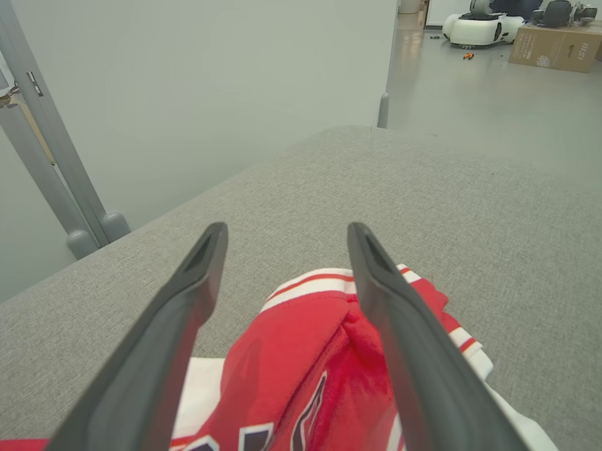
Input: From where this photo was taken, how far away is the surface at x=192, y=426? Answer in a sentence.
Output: The scene depth at the surface at x=192, y=426 is 15.8 centimeters.
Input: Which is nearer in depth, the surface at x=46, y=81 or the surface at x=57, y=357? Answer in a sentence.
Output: Looking at the surface at x=46, y=81 and the surface at x=57, y=357, what sits nearer the lens is the surface at x=57, y=357.
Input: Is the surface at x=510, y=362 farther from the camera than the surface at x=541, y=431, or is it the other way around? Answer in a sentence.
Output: Between the surface at x=510, y=362 and the surface at x=541, y=431, the object deeper in the scene is the surface at x=510, y=362.
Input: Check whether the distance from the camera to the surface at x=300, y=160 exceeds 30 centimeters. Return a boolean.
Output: True
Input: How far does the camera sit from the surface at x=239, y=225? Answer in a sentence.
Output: Along the camera's viewing axis, the surface at x=239, y=225 is 32.5 centimeters out.
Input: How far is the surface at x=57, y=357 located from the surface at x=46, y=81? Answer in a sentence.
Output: The straight-line distance between the surface at x=57, y=357 and the surface at x=46, y=81 is 41.9 centimeters.
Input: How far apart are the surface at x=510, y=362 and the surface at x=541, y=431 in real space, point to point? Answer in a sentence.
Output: Taking depth into account, the surface at x=510, y=362 and the surface at x=541, y=431 are 4.5 centimeters apart.
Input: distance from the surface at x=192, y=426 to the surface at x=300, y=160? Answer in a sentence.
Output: Going straight from the surface at x=192, y=426 to the surface at x=300, y=160 covers 36.6 centimeters.
